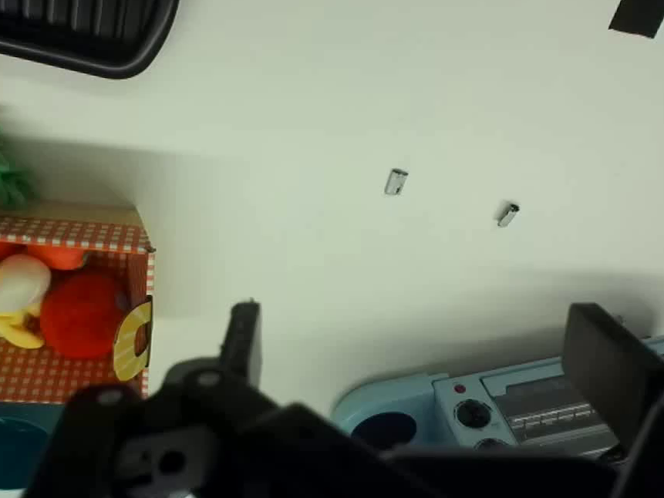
- Work out how far the spot at pixel (x=262, y=167) is from the camera's viewpoint.
A. 24.1 centimeters
B. 52.9 centimeters
- B. 52.9 centimeters
- how much further back is the spot at pixel (x=380, y=346) compared to the spot at pixel (x=523, y=126)
A. 12.9 centimeters
B. 6.1 centimeters
C. 27.3 centimeters
- A. 12.9 centimeters
- how far away is the spot at pixel (x=293, y=287) from the camera in this shot
A. 61.3 centimeters
B. 116.0 centimeters
- A. 61.3 centimeters
- Is the spot at pixel (x=578, y=98) in excess of 30 centimeters from the lens?
A. No
B. Yes
- B. Yes
- At what distance from the camera does the spot at pixel (x=446, y=291) appear?
A. 15.1 centimeters
B. 65.4 centimeters
C. 31.4 centimeters
- B. 65.4 centimeters
- Please tell me the depth of the spot at pixel (x=541, y=96) as seen from the camera.
A. 24.6 centimeters
B. 36.5 centimeters
C. 54.1 centimeters
D. 16.6 centimeters
- C. 54.1 centimeters
